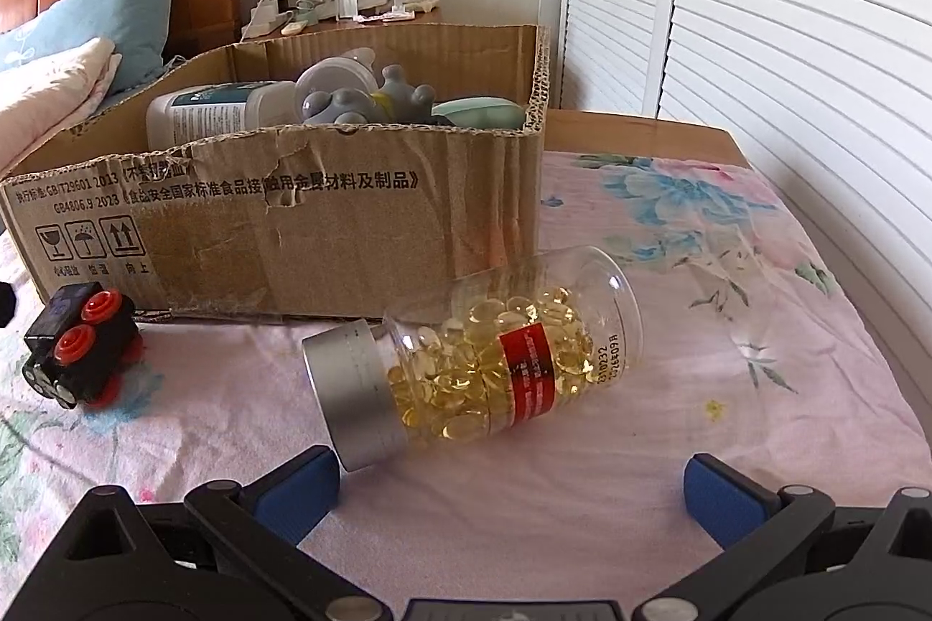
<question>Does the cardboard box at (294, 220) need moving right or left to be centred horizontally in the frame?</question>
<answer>right</answer>
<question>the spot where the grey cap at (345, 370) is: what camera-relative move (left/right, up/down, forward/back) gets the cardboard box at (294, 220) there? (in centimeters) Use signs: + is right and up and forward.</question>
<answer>(3.0, -4.7, -3.3)</answer>
